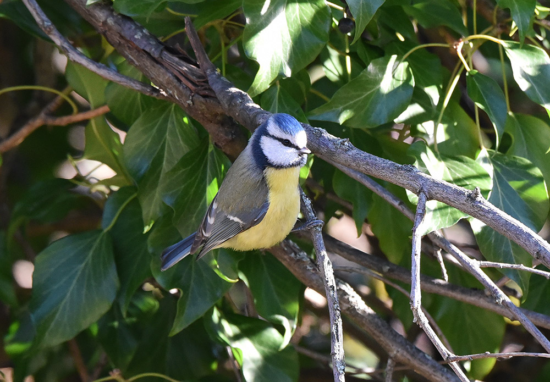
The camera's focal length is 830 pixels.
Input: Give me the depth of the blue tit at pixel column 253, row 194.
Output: The blue tit at pixel column 253, row 194 sits about 18.3 inches away.
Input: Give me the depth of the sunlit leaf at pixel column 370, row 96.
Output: The sunlit leaf at pixel column 370, row 96 sits about 16.1 inches away.
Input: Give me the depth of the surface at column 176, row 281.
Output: The surface at column 176, row 281 sits about 17.3 inches away.
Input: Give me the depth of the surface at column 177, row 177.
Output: The surface at column 177, row 177 sits about 17.1 inches away.
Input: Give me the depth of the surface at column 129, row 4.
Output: The surface at column 129, row 4 sits about 16.3 inches away.
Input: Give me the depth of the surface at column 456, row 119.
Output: The surface at column 456, row 119 sits about 17.4 inches away.
